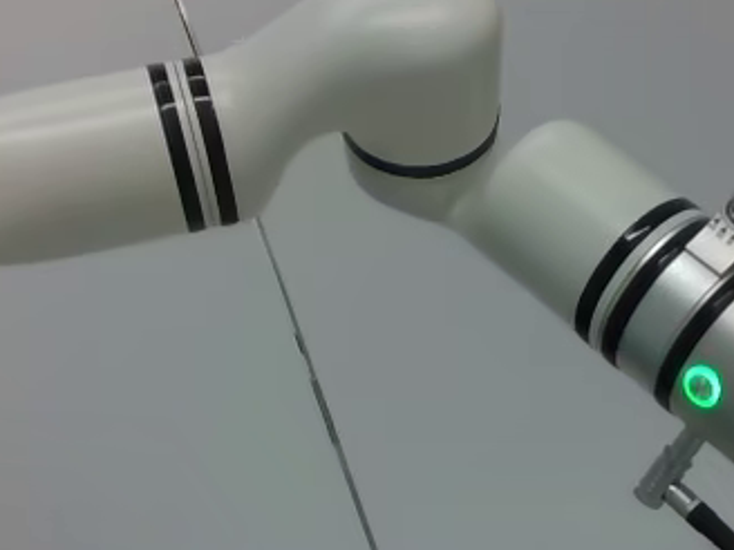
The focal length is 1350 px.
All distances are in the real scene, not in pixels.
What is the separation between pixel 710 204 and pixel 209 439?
37.7 cm

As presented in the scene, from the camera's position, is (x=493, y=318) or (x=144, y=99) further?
(x=493, y=318)

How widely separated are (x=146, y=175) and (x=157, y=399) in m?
0.420

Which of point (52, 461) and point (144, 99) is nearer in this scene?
point (144, 99)

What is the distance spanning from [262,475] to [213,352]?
0.085m

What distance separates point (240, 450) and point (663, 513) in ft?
0.961

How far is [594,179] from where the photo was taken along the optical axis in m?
0.483

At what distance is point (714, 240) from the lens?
0.460 m

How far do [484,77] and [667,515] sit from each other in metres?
0.528

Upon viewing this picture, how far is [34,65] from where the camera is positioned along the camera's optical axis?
34.17 inches

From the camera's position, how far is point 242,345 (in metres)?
0.877

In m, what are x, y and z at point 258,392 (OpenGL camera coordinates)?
(-0.070, -0.076, -0.877)

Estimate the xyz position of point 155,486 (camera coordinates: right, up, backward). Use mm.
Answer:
(-133, -134, -864)

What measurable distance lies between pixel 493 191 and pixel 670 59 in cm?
48.1

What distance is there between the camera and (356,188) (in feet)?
2.932

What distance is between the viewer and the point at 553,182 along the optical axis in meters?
0.484

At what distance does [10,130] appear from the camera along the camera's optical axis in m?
0.459

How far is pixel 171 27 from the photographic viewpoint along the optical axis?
881 millimetres

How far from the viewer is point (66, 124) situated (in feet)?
1.518

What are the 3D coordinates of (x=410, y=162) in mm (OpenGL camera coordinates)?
(16, 40, -488)

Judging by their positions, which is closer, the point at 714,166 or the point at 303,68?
the point at 303,68
